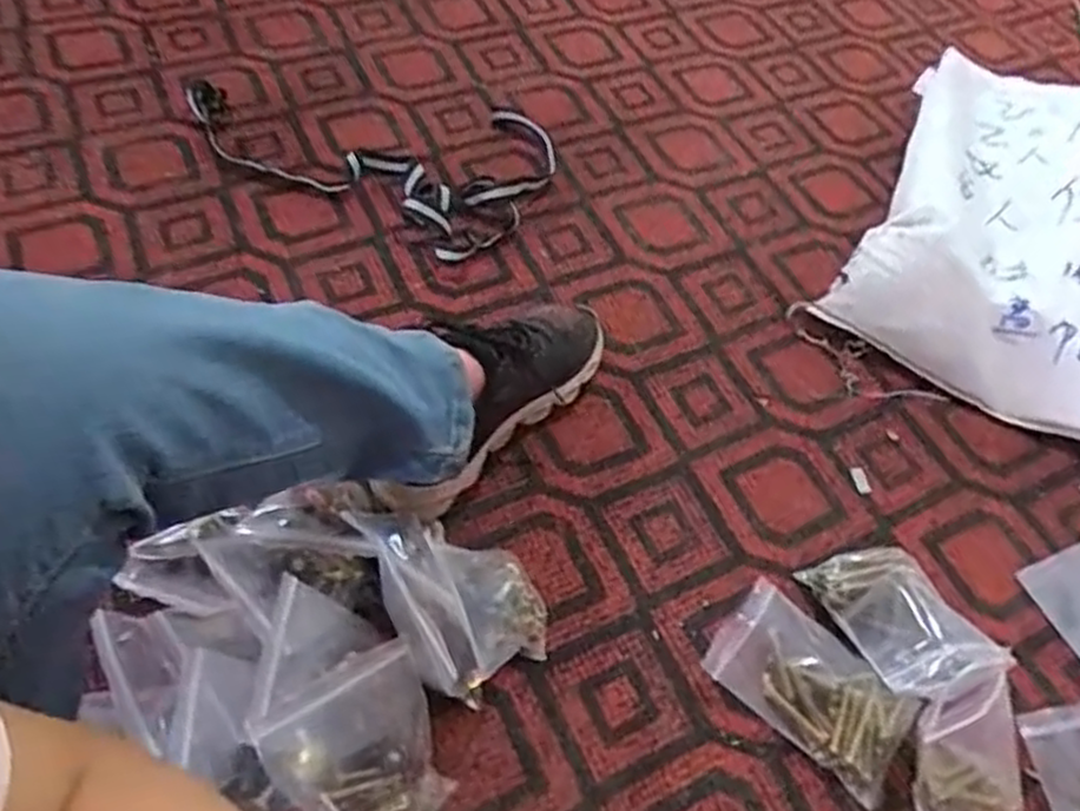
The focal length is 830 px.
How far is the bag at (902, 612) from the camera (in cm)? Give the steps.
Edges: (793, 574), (1013, 664)
Actual size ≈ 18.1 cm
Apparent size = sqrt((1013 - 793)^2 + (664 - 574)^2) = 238 px
Distance = focal length * actual size / apparent size = 830 * 18.1 / 238 = 63.1 cm
